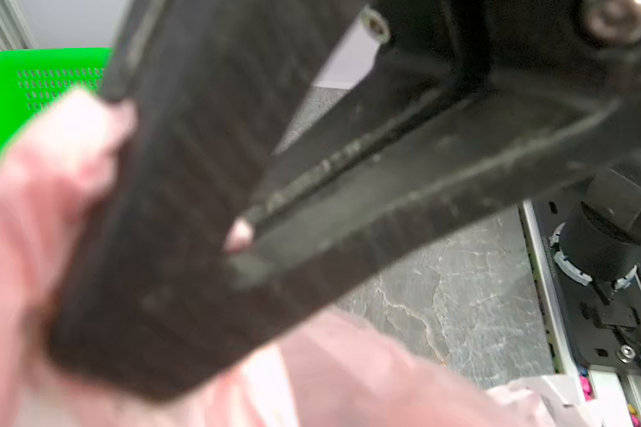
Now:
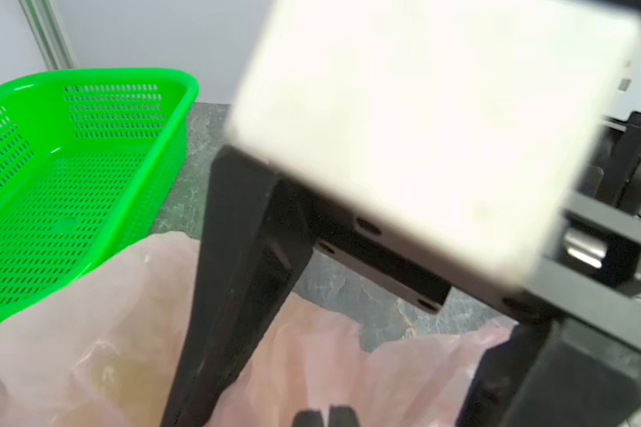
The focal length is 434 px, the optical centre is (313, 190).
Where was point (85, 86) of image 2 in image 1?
[42, 70]
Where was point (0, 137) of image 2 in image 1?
out of view
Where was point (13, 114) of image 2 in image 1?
out of view
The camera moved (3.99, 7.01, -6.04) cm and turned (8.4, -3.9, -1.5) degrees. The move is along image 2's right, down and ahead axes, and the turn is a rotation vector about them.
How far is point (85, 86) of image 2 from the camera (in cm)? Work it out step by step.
Match in image 1: (42, 70)
Lens distortion: small, but non-square pixels can throw off triangulation
Depth by eye ≈ 57.7 cm
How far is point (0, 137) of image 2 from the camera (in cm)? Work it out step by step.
Match in image 1: out of view, so can't triangulate
Depth by eye ≈ 53.7 cm
